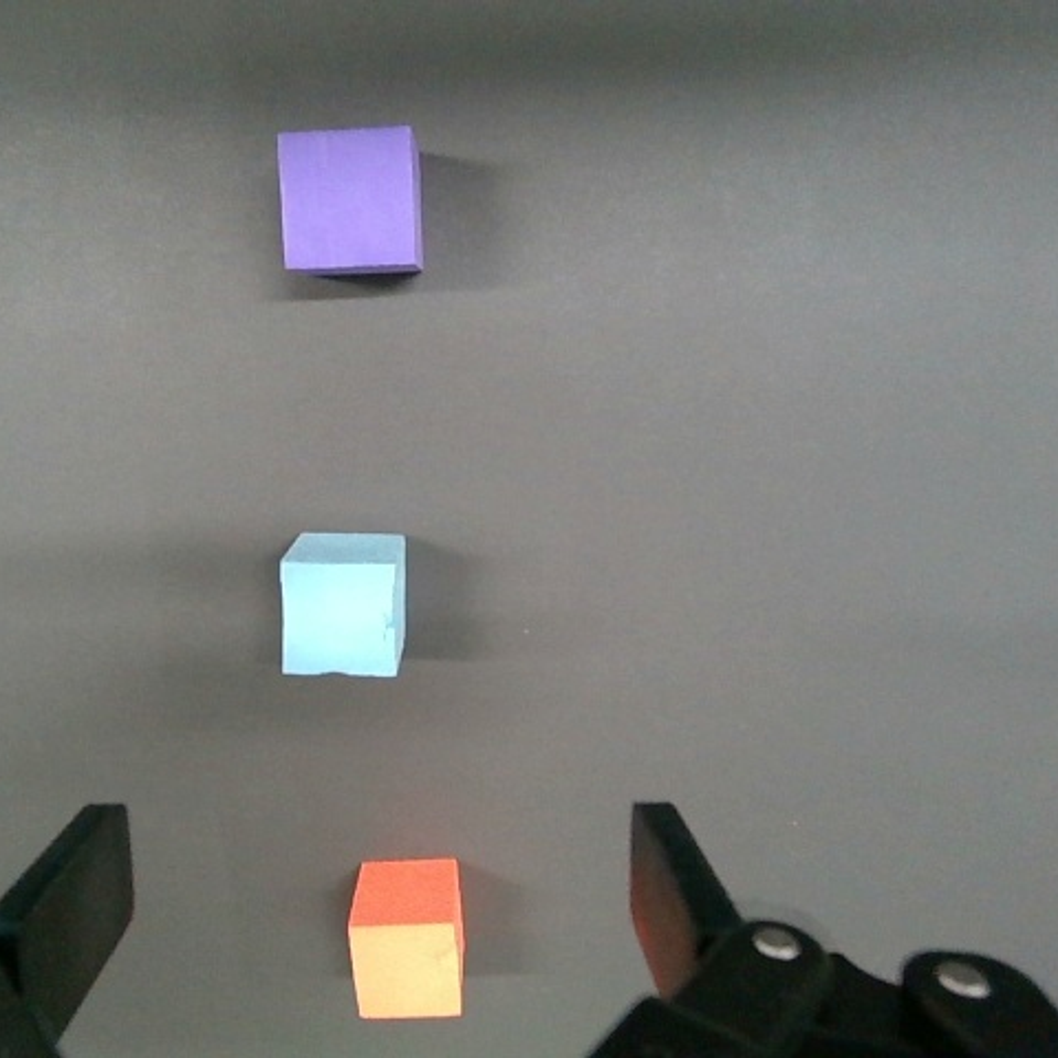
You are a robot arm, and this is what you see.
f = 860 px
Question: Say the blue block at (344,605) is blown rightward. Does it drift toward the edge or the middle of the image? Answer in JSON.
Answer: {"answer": "the middle"}

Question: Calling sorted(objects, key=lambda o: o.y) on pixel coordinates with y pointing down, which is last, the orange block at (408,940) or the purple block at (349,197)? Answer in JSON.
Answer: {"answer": "the orange block"}

